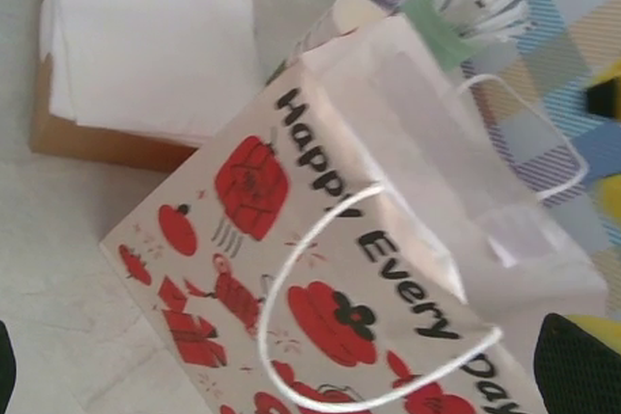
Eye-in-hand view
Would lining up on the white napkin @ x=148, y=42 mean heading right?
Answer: nope
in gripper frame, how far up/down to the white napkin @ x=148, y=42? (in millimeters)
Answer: Down 55 mm.
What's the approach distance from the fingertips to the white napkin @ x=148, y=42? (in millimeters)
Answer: 395 mm.
